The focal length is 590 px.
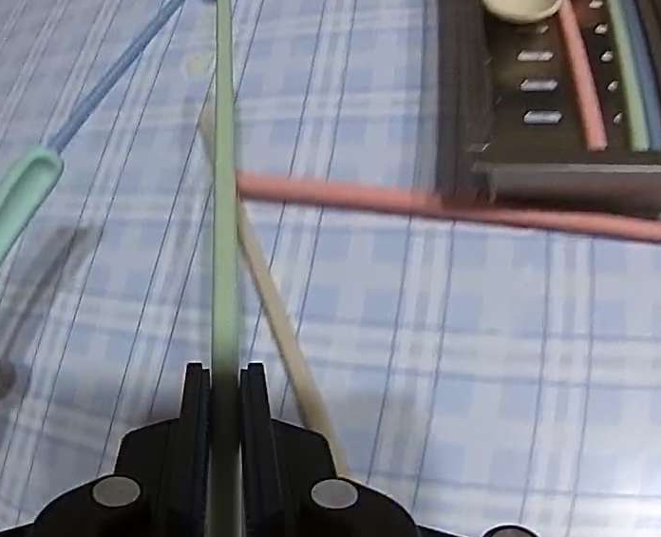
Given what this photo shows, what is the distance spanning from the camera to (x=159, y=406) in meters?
0.21

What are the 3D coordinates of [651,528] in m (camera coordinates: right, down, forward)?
(0.104, 0.081, 0.151)

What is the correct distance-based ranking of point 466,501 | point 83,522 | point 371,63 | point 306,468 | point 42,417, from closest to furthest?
point 83,522 < point 306,468 < point 466,501 < point 42,417 < point 371,63

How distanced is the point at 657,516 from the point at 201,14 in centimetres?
31.1

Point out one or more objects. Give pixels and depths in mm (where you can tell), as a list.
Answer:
- pink chopstick [509,216]: 200 mm
- green chopstick [224,187]

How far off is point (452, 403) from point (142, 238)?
146 millimetres

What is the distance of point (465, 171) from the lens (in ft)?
0.71

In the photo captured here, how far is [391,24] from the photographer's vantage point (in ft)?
0.83

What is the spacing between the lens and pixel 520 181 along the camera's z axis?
18.3cm

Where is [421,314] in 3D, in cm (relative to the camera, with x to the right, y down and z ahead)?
(3.1, 1.6, 20.0)

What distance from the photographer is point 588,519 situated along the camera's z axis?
159 millimetres

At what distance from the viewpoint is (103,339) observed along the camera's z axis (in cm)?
22.9

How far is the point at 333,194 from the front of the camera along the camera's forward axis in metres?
0.22

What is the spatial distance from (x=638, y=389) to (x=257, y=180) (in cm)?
16.1

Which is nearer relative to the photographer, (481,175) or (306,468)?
(306,468)

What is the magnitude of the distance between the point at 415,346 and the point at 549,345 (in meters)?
0.05

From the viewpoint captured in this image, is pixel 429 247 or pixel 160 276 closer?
pixel 429 247

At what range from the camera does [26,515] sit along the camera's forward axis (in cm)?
20.4
